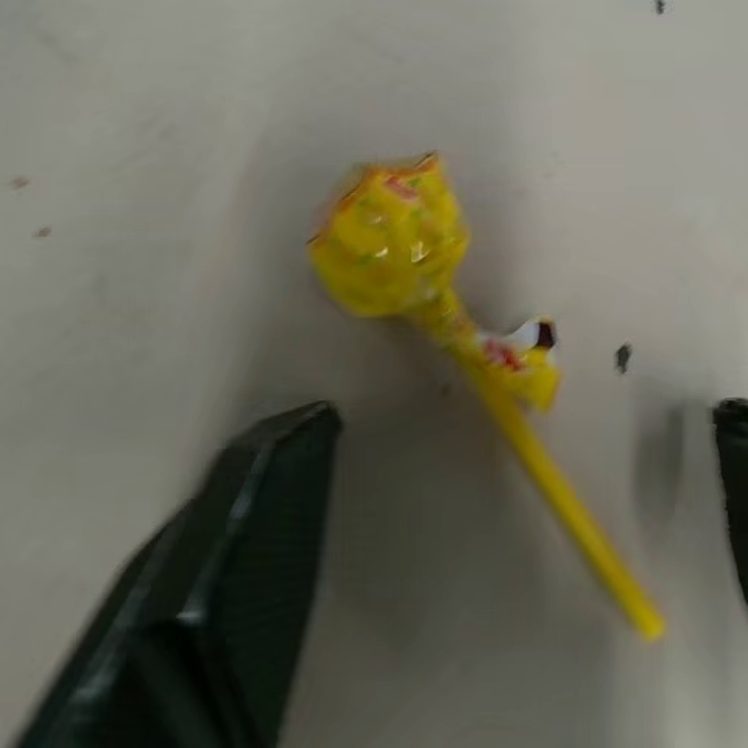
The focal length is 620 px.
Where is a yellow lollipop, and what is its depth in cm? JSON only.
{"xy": [444, 320], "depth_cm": 9.7}
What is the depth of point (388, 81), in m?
0.111
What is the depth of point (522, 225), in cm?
11.0
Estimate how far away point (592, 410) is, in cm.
10.5
